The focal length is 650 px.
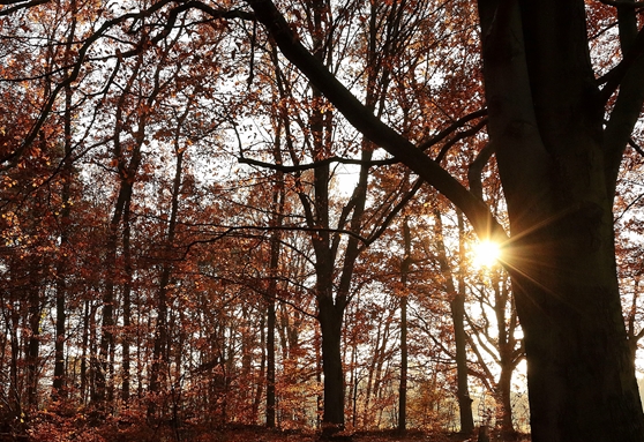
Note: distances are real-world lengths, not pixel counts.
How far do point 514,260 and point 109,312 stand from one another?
1340 centimetres

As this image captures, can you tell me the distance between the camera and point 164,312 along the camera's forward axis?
573 inches

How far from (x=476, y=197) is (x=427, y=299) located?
16.4m

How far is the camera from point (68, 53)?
6908 millimetres

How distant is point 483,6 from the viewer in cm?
672

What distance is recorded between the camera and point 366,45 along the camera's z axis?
55.1ft

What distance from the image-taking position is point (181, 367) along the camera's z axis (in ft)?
40.1

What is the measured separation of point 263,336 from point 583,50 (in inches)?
908

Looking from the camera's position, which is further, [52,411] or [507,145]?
[52,411]

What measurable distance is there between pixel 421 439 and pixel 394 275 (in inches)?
250

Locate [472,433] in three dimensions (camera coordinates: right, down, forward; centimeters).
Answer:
(472, 666, 1994)

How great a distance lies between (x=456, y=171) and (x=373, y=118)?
357 inches

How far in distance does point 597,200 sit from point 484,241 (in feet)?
3.63

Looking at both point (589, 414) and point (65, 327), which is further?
point (65, 327)

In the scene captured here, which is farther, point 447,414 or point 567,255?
point 447,414

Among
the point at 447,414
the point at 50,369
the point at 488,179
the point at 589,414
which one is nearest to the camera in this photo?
the point at 589,414

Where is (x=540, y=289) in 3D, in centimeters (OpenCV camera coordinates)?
(197, 62, 580)

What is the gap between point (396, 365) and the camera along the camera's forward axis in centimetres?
2668

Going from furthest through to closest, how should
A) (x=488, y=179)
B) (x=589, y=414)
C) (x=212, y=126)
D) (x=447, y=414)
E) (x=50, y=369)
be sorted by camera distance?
(x=447, y=414) > (x=50, y=369) > (x=488, y=179) > (x=212, y=126) > (x=589, y=414)

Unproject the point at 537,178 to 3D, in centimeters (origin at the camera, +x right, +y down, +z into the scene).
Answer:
(195, -38, 591)

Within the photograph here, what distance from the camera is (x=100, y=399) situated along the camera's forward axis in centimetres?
1519

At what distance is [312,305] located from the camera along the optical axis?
1997 cm

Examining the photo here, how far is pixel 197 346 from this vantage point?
42.4 ft
